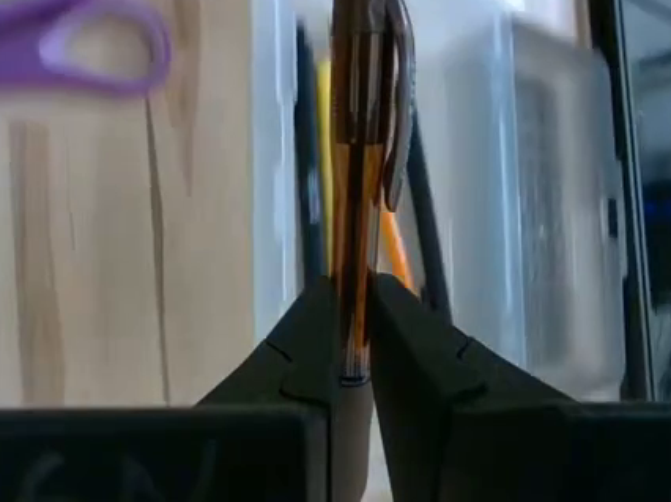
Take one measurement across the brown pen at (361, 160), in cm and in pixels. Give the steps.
Actual size: about 1.3 cm
Endpoints: (333, 160), (405, 160)
Apparent size = 405 - 333 = 72 px
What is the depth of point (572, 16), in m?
0.386
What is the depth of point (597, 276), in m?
0.344
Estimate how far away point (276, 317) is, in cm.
20.6
